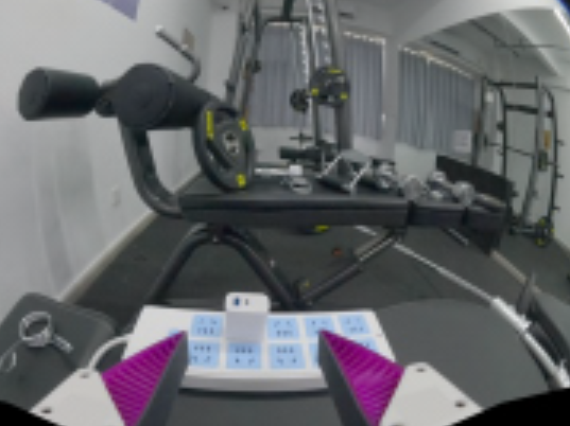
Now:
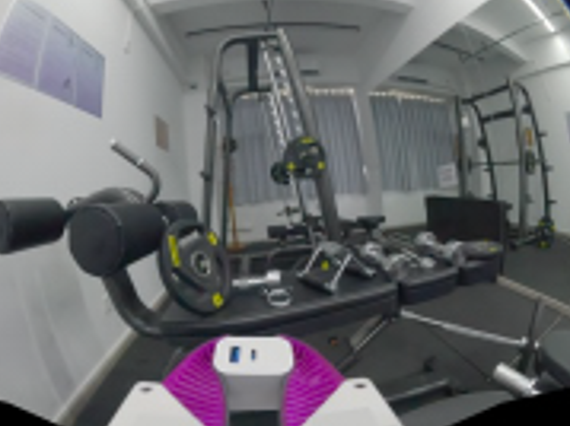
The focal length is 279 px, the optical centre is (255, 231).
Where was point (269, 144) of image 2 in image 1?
[292, 72]
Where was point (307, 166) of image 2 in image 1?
[330, 94]
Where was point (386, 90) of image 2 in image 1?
[417, 49]
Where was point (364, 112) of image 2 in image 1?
[392, 64]
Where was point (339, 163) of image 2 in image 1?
[358, 105]
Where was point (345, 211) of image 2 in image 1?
[358, 147]
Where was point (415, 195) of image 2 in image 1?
[427, 153]
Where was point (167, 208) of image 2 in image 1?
[203, 91]
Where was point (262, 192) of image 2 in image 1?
[277, 117]
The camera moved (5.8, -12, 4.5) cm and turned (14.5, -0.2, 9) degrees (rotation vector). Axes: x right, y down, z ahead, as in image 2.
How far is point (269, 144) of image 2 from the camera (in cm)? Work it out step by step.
Match in image 1: (292, 72)
Lens distortion: too large to triangulate
Depth: about 425.6 cm
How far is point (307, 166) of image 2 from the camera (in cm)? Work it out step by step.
Match in image 1: (330, 94)
Lens distortion: too large to triangulate
Depth: about 198.3 cm
